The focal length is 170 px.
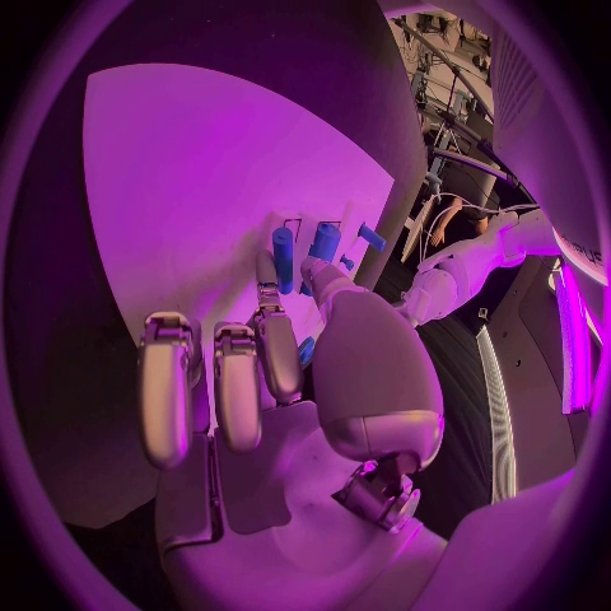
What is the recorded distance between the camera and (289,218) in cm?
12.4

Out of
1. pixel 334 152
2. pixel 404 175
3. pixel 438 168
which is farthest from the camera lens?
pixel 438 168

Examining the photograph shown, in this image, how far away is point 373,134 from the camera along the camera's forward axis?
15.9 centimetres

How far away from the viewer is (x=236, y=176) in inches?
3.45

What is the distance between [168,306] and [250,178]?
0.084m

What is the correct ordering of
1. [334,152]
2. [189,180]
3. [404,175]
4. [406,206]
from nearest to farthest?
[189,180] < [334,152] < [404,175] < [406,206]

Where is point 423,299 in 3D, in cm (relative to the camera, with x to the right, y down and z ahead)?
(26.9, -0.9, 32.1)

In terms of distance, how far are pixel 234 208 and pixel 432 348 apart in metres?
1.857

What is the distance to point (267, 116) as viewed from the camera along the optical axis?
0.260ft

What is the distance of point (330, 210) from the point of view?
0.578 ft

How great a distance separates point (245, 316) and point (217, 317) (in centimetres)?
3.2

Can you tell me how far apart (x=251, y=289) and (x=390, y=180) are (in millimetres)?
291

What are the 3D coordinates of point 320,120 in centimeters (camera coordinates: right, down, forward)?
(1.5, -11.6, 10.5)

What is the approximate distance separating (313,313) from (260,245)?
0.616ft

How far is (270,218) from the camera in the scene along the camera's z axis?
4.89 inches

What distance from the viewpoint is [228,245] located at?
0.109m

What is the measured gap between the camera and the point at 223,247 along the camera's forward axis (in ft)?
0.350

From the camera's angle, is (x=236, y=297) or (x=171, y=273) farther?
(x=236, y=297)

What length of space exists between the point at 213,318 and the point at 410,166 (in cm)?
46.8

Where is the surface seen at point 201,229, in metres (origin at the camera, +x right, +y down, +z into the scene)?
(-0.059, -0.036, 0.089)

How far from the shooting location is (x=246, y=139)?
0.079 metres

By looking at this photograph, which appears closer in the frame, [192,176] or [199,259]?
[192,176]
